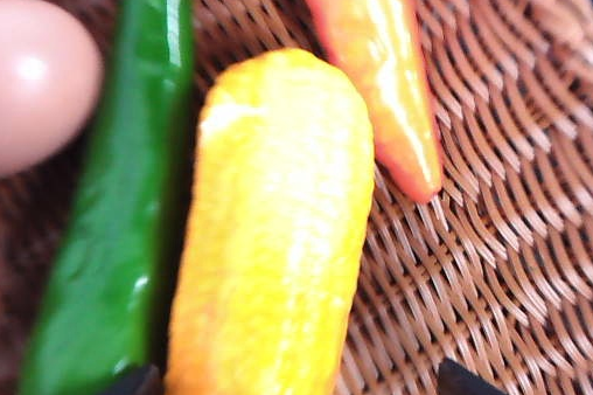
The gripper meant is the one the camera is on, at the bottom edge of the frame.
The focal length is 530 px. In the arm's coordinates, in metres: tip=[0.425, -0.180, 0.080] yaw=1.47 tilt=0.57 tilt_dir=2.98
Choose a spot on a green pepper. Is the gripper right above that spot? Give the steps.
Green pepper: at (117, 224)
Spot straight below the gripper: (304, 375)
Gap right in the picture: about -0.046 m
Gap up in the picture: about 0.037 m
Picture right, in the arm's axes = (cos(yaw), sin(yaw)) = (cos(1.47), sin(1.47)) = (0.101, 0.995)
Picture up, in the arm's axes = (-sin(yaw), cos(yaw)) = (-0.995, 0.101)
Move = gap right * picture right + gap up * picture up = -0.046 * (0.101, 0.995) + 0.037 * (-0.995, 0.101) = (-0.041, -0.042) m
Target = tip + move = (0.425, -0.180) + (-0.041, -0.042) = (0.384, -0.222) m
Distance to move = sqrt((-0.041)^2 + (-0.042)^2) = 0.059 m
Lined up (within 0.02 m)? 0.059 >= 0.02, so no
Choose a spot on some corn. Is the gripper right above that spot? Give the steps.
Corn: at (270, 283)
Spot straight below the gripper: (304, 375)
Gap right in the picture: about -0.008 m
Gap up in the picture: about 0.020 m
Picture right, in the arm's axes = (cos(yaw), sin(yaw)) = (cos(1.47), sin(1.47)) = (0.101, 0.995)
Picture up, in the arm's axes = (-sin(yaw), cos(yaw)) = (-0.995, 0.101)
Move = gap right * picture right + gap up * picture up = -0.008 * (0.101, 0.995) + 0.020 * (-0.995, 0.101) = (-0.021, -0.006) m
Target = tip + move = (0.425, -0.180) + (-0.021, -0.006) = (0.404, -0.186) m
Distance to move = sqrt((-0.021)^2 + (-0.006)^2) = 0.022 m
Lined up (within 0.02 m)? 0.022 >= 0.02, so no
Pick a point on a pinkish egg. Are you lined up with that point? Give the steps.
Pinkish egg: at (1, 84)
Spot straight below the gripper: (304, 375)
Gap right in the picture: about -0.077 m
Gap up in the picture: about 0.074 m
Picture right, in the arm's axes = (cos(yaw), sin(yaw)) = (cos(1.47), sin(1.47)) = (0.101, 0.995)
Picture up, in the arm's axes = (-sin(yaw), cos(yaw)) = (-0.995, 0.101)
Move = gap right * picture right + gap up * picture up = -0.077 * (0.101, 0.995) + 0.074 * (-0.995, 0.101) = (-0.081, -0.069) m
Target = tip + move = (0.425, -0.180) + (-0.081, -0.069) = (0.344, -0.249) m
Distance to move = sqrt((-0.081)^2 + (-0.069)^2) = 0.106 m
Lined up (within 0.02 m)? 0.106 >= 0.02, so no
